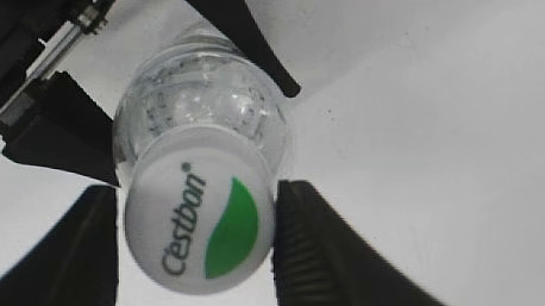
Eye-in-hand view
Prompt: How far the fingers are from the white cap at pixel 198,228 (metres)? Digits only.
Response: 0.010

